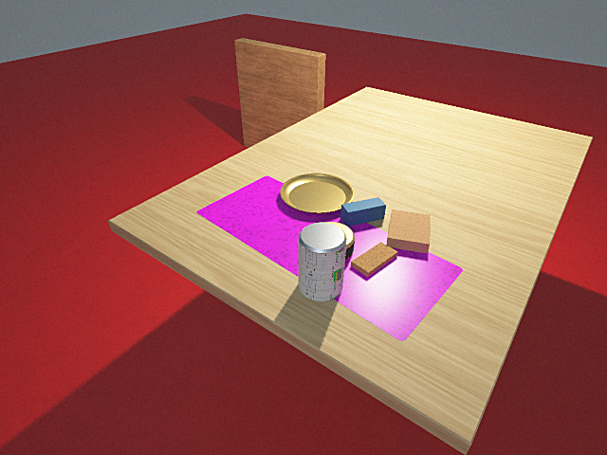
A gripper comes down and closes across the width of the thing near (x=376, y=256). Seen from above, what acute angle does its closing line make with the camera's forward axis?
~42 deg
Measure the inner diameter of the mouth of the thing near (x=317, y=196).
~0.156 metres
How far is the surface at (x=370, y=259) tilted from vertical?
~90 deg
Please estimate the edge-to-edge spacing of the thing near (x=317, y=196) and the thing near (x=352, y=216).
~0.009 metres
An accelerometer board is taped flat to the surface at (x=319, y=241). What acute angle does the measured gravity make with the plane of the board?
~90 deg
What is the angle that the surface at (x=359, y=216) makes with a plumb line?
~0 deg
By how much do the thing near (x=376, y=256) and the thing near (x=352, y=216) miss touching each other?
~0.075 metres
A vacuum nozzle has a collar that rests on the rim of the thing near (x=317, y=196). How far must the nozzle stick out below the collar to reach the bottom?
~0.013 metres
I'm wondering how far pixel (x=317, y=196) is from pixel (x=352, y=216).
~0.124 metres
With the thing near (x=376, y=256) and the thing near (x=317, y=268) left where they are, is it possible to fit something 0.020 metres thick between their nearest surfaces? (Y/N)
Y
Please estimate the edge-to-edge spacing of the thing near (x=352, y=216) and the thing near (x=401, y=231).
~0.012 metres
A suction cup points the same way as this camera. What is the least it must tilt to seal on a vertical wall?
~37 deg
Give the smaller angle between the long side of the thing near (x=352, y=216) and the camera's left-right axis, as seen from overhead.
~19 deg
